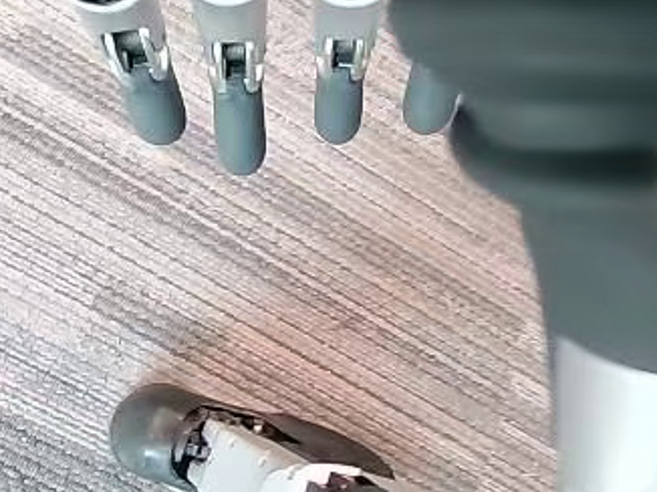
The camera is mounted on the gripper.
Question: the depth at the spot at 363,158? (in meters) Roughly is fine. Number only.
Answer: 0.49

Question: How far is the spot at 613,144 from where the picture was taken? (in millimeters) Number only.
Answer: 50

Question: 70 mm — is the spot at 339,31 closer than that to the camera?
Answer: no

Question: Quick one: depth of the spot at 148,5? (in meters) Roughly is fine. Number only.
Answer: 0.13

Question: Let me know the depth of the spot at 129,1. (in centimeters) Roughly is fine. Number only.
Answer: 12

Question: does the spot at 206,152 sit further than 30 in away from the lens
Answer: no

